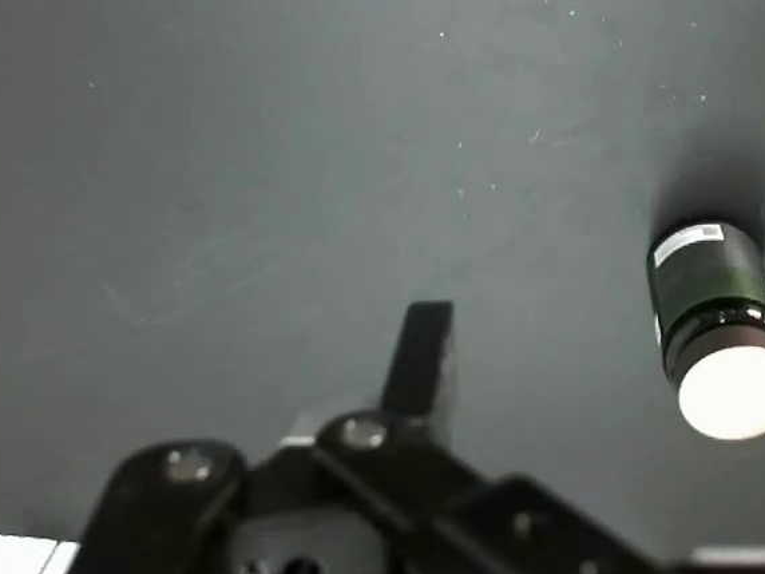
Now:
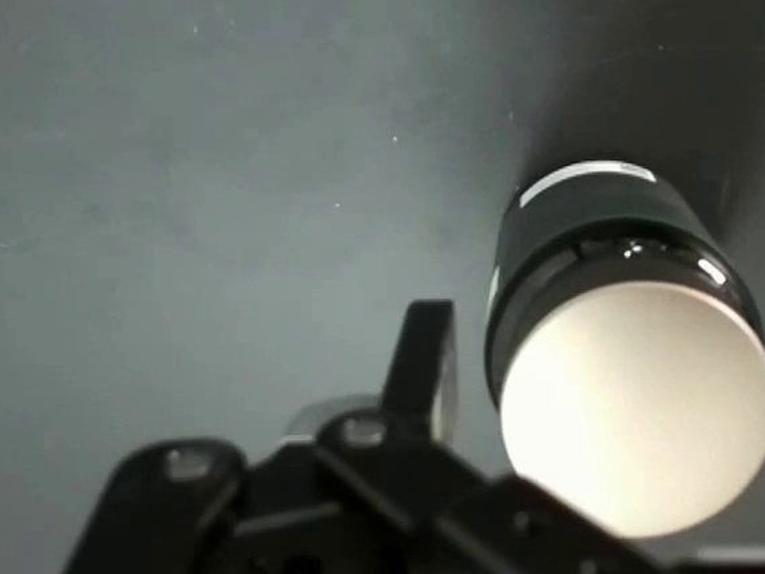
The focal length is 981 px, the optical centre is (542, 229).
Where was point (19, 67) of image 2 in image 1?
[386, 252]
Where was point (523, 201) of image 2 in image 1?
[658, 259]
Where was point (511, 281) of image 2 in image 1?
[669, 337]
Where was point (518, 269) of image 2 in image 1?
[671, 329]
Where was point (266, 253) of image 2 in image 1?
[530, 302]
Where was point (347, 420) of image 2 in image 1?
on the gripper
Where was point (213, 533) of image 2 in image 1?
on the gripper
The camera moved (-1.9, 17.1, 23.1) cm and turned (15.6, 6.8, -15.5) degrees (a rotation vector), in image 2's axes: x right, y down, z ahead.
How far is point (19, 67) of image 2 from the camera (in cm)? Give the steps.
In image 1: (386, 252)
Lens distortion: small
With the camera's turn undone = (386, 252) rotated by (-15.6, -6.8, 15.5) degrees = (218, 466)
Parallax in y = 466 - 67 = 399 px
Pixels from centre = 466 - 229 = 237 px
Depth = (focal length * move down - pixels from centre * move ahead) / parallax = (981 * 17.1 - 237 * 23.1) / 399 = (16775.1 - 5474.7) / 399 = 11300.4 / 399 = 28.3 cm
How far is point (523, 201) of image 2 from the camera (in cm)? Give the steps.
In image 1: (658, 259)
Lens distortion: small
With the camera's turn undone = (658, 259) rotated by (-15.6, -6.8, 15.5) degrees = (495, 547)
Parallax in y = 547 - 201 = 346 px
Pixels from centre = 547 - 229 = 318 px
Depth = (focal length * move down - pixels from centre * move ahead) / parallax = (981 * 17.1 - 318 * 23.1) / 346 = (16775.1 - 7345.8) / 346 = 9429.3 / 346 = 27.3 cm
